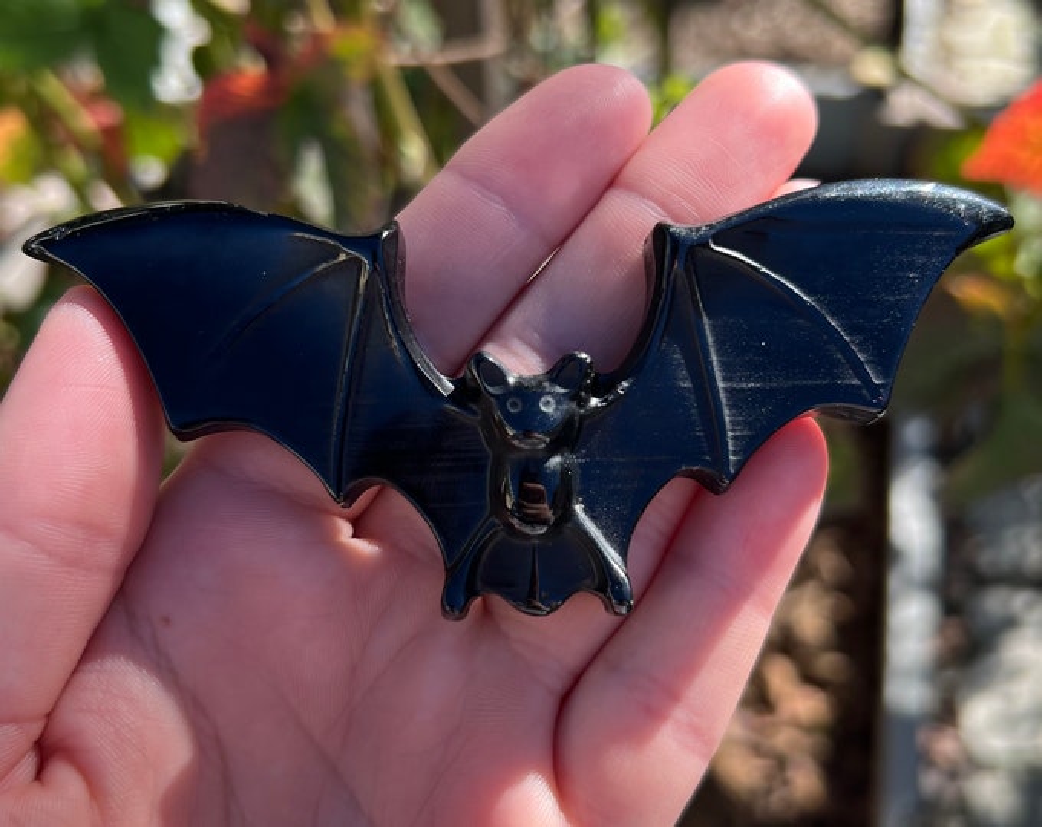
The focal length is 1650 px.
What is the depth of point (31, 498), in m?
0.17
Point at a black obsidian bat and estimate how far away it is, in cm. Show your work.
Location: (501, 426)
Edge pixels: (26, 250), (900, 349)
Size in the image = sqrt((900 - 26)^2 + (349 - 250)^2) = 880 px
Real size: about 9.8 cm
Distance from the camera = focal length * real size / size in the image = 1650 * 9.8 / 880 = 18.4 cm
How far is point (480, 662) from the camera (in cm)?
18.7
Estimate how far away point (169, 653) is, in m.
0.18
